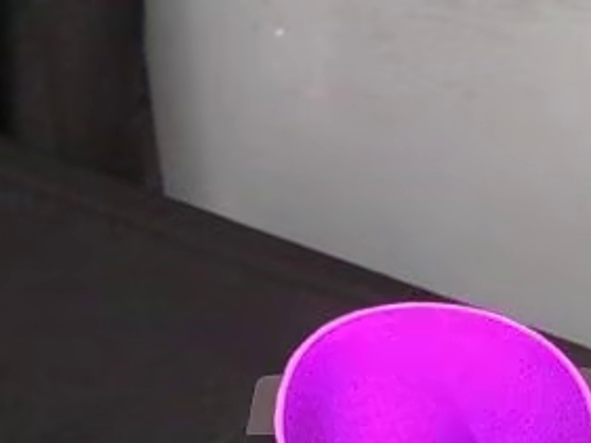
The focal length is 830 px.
**Estimate depth: the surface at 371,420. Reply in plain English.**
The distance from the camera to the surface at 371,420 is 18.9cm.

**Okay, how far behind the surface at 531,267 does the surface at 251,154 sit? Reply in plain English.**
Compared with the surface at 531,267, the surface at 251,154 is farther from the lens by 22.4cm.

**Depth of the surface at 310,439 from the viewer? Reply in plain English.**
The surface at 310,439 appears at a camera distance of 18.1cm.

**How far from the camera would you say the surface at 162,53 is? Reply in plain English.**
The estimated depth of the surface at 162,53 from the camera is 106.9cm.

**How far is the surface at 415,47 located from the surface at 324,19? Reply in plain English.**
The 3D distance between the surface at 415,47 and the surface at 324,19 comes to 11.5cm.

**What's the camera depth reading for the surface at 324,19? Reply in plain English.**
The range from the camera to the surface at 324,19 is 86.6cm.

**what is distance of the surface at 415,47 to the camera
Reply in plain English.**
The range from the camera to the surface at 415,47 is 80.1cm.

